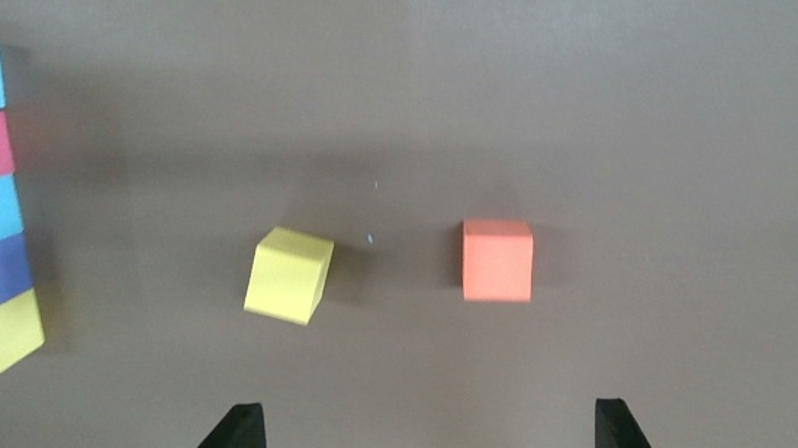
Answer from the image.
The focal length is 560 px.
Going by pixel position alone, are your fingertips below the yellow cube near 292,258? Yes.
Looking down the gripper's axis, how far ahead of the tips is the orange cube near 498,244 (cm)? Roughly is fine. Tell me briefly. Estimated 34 centimetres.
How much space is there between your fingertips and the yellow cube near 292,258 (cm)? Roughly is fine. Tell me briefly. The gap is 37 centimetres.
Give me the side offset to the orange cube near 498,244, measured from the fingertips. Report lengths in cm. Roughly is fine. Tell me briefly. 4 centimetres right, approximately.
